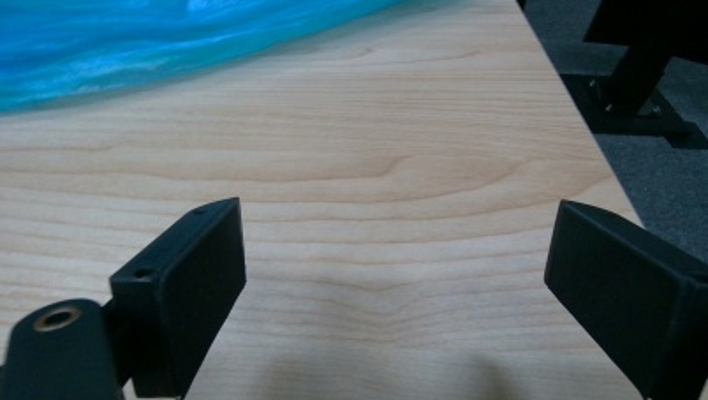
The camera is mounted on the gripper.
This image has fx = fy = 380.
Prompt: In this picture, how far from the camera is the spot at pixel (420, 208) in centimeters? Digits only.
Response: 15.3

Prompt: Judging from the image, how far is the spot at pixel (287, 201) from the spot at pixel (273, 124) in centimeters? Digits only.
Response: 5.2

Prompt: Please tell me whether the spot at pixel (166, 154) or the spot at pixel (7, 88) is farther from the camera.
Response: spot at pixel (7, 88)

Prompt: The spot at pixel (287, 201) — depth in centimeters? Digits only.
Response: 15.6

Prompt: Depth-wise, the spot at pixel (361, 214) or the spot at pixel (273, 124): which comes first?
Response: spot at pixel (361, 214)

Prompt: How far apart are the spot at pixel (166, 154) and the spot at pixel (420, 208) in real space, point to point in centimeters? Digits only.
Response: 11.7

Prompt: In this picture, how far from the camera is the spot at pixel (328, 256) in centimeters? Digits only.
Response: 13.8

